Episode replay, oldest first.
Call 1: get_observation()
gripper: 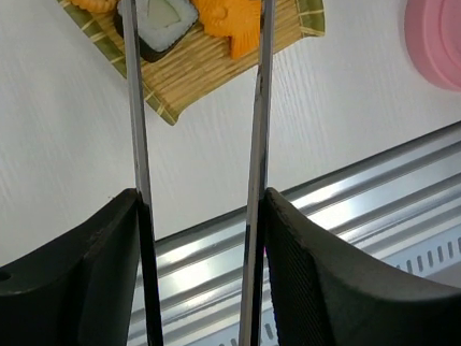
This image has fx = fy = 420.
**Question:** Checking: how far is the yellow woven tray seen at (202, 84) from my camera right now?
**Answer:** 281 millimetres

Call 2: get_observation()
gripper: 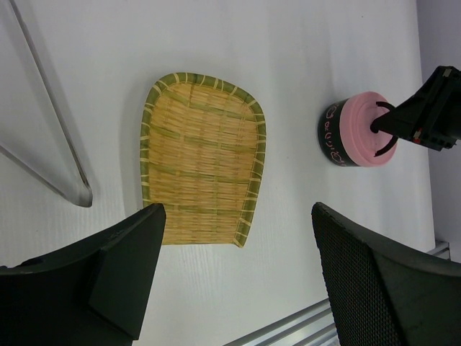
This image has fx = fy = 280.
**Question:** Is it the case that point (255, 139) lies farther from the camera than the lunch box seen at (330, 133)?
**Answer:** no

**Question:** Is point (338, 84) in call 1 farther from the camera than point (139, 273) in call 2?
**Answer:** yes

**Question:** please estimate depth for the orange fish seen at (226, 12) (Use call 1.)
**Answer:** 261 millimetres

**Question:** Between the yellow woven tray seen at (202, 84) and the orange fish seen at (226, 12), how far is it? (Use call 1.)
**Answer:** 49 millimetres

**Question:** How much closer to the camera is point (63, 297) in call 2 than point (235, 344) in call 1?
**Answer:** 314 millimetres

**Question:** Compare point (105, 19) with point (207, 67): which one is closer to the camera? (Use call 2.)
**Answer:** point (105, 19)

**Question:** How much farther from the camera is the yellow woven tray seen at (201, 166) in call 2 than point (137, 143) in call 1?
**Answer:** 67 millimetres

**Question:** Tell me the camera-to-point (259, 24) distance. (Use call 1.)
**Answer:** 272 millimetres

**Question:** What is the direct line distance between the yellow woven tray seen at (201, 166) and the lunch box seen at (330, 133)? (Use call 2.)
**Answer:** 224 millimetres

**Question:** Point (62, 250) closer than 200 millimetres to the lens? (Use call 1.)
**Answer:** yes

